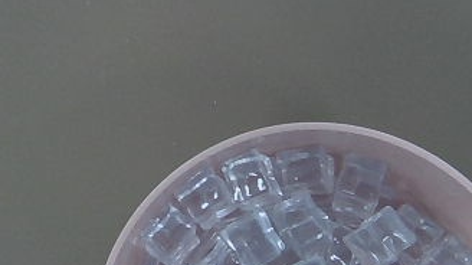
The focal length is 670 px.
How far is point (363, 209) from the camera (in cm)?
32.9
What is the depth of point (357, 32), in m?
0.391
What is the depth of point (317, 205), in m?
0.332
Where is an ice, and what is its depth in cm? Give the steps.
Position in the image: (382, 236)
Endpoints: (357, 260), (402, 222)
Apparent size = √((402 - 357)² + (260 - 222)²) = 59 px
Physical size ≈ 2.9 cm
Distance = focal length × physical size / apparent size = 670 × 2.9 / 59 = 32.9 cm
